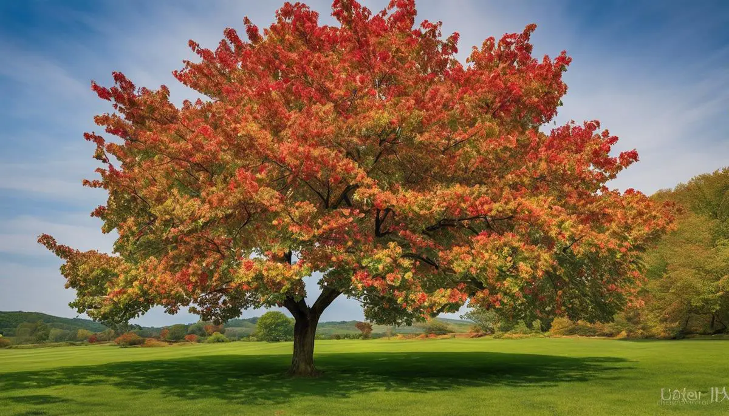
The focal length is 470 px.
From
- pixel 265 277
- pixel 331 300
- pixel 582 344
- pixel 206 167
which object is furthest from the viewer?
pixel 582 344

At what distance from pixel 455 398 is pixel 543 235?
7623 millimetres

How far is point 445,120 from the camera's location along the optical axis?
63.9 feet

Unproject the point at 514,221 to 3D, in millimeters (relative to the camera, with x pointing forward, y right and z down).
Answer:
(19719, 6313, 551)

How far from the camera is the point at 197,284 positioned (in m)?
18.4

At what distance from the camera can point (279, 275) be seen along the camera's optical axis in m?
17.0

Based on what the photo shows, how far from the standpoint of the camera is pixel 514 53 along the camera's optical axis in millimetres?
23719

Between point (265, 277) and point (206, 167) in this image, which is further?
point (206, 167)

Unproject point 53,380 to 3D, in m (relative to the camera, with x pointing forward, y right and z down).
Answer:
(22.22, -14.79, 8.21)

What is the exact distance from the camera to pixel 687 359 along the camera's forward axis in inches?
1137

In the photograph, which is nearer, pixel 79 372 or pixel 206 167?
pixel 206 167

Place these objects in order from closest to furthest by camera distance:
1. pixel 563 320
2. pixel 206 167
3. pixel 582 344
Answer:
pixel 206 167, pixel 582 344, pixel 563 320

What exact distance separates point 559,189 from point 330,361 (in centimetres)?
2027

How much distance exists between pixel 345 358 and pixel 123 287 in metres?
21.4

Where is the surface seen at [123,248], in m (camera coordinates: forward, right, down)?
(21.75, -11.20, 1.91)

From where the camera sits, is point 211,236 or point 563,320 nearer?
point 211,236

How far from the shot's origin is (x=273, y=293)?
18.0m

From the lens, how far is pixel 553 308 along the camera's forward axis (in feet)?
74.7

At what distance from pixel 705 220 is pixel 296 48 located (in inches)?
2438

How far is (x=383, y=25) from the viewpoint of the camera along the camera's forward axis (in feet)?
70.9

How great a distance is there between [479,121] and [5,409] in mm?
19878

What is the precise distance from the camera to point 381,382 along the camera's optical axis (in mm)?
21453

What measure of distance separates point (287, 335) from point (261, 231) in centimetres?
5441
